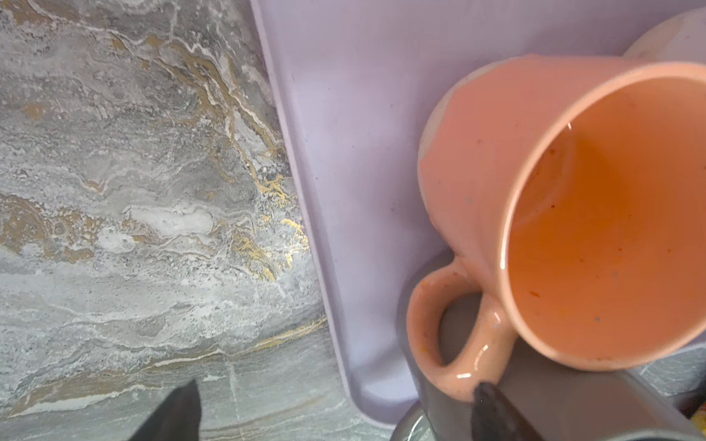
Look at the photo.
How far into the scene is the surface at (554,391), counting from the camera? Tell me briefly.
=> The surface at (554,391) lies at roughly 140 millimeters from the camera.
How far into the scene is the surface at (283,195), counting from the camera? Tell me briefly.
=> The surface at (283,195) lies at roughly 207 millimeters from the camera.
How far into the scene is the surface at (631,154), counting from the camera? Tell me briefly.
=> The surface at (631,154) lies at roughly 170 millimeters from the camera.
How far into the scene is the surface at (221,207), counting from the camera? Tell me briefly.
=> The surface at (221,207) lies at roughly 204 millimeters from the camera.
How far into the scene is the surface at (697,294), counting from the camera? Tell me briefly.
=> The surface at (697,294) lies at roughly 145 millimeters from the camera.
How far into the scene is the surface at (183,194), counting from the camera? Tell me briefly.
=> The surface at (183,194) lies at roughly 199 millimeters from the camera.
